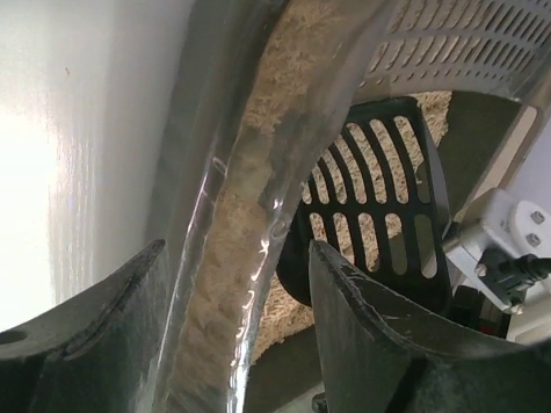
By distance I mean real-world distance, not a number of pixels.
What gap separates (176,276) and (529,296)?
0.464 feet

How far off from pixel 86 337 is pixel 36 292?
172mm

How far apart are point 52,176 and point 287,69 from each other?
114mm

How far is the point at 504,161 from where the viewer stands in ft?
1.058

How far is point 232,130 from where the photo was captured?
0.149 meters

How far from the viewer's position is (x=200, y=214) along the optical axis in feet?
0.556

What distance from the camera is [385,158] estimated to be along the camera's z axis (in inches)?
8.81

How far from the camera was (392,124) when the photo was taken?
8.15 inches

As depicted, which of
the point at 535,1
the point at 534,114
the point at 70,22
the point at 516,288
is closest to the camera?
the point at 70,22

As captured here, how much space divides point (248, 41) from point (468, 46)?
11.7 cm

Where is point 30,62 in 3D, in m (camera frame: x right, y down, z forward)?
(-0.087, -0.051, 0.153)

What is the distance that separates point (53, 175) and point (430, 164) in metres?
0.166

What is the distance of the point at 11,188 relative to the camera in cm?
17.6

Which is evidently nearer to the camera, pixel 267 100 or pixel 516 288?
pixel 267 100

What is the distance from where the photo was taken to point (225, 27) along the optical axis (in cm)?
13.4

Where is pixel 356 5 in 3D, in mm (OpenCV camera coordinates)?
(24, -58, 131)

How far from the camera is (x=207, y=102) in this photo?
0.147 meters

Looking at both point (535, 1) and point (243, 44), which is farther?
point (535, 1)

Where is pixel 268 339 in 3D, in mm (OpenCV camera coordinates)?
(-6, 114, 393)

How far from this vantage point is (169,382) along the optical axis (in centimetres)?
22.8

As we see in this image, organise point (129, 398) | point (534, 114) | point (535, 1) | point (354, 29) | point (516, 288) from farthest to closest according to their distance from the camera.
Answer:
point (534, 114) → point (535, 1) → point (516, 288) → point (354, 29) → point (129, 398)

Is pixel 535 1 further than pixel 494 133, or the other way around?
pixel 494 133

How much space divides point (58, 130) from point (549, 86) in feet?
0.892
